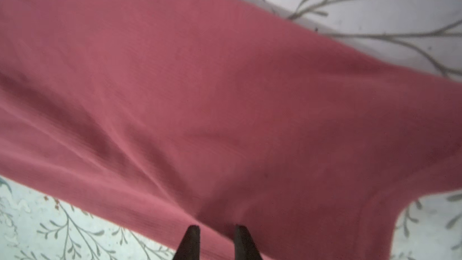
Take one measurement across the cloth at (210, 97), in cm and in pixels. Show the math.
Actual size: about 14.4 cm
Edge pixels: (157, 240), (246, 3)
Size in pixels = sqrt((246 - 157)^2 + (240 - 3)^2) = 253 px
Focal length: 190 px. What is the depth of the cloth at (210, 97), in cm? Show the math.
Distance = focal length * actual size / size in pixels = 190 * 14.4 / 253 = 10.8 cm
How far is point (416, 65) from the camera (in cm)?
8.9
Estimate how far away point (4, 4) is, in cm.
10.3
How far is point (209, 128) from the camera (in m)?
0.101
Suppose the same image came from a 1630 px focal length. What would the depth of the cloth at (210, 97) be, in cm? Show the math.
Distance = focal length * actual size / size in pixels = 1630 * 14.4 / 253 = 92.8 cm
